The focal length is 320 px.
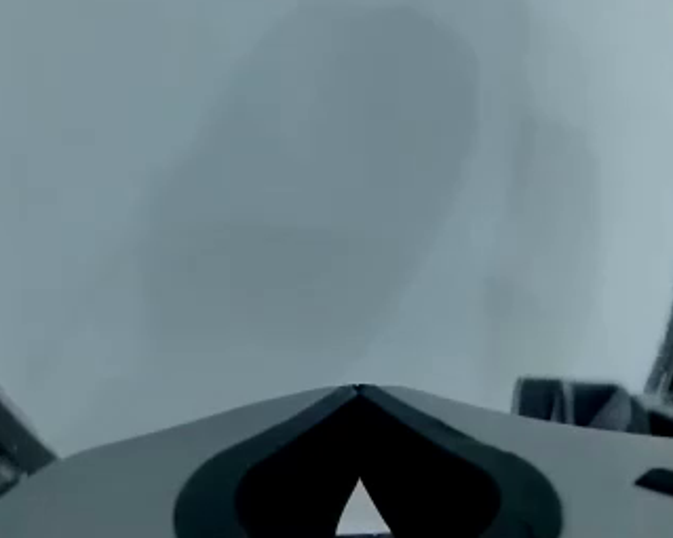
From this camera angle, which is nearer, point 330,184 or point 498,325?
point 330,184

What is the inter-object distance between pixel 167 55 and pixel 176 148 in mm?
72

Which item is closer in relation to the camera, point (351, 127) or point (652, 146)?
point (351, 127)

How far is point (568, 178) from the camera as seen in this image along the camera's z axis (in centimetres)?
30.4

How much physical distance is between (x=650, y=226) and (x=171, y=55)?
0.655m

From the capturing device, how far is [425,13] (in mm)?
228

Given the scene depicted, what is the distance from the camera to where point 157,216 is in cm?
21.3

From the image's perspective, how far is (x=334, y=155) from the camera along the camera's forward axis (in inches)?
9.35

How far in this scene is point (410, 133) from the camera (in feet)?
0.816

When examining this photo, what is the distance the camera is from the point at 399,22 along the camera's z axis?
22.5 cm

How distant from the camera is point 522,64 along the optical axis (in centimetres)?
26.2

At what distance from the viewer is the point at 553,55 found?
0.270 meters

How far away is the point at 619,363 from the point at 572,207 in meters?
0.303

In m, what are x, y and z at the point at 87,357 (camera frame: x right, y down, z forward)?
(-0.195, 0.076, 0.220)

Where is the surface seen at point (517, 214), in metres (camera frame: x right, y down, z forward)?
(0.186, -0.052, 0.293)

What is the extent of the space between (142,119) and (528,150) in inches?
13.99

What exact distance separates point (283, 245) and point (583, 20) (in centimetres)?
48.7

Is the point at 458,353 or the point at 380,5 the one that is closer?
the point at 380,5

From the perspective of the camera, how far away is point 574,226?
0.319m

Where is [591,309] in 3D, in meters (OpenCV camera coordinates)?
(0.337, 0.066, 0.355)

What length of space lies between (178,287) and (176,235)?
0.128ft
